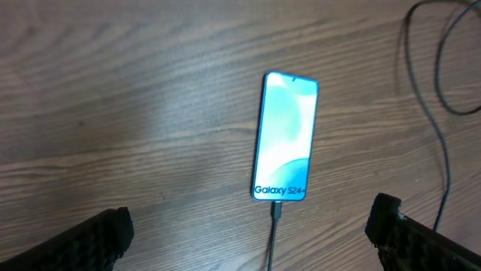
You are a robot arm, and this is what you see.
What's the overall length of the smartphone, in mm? 158mm
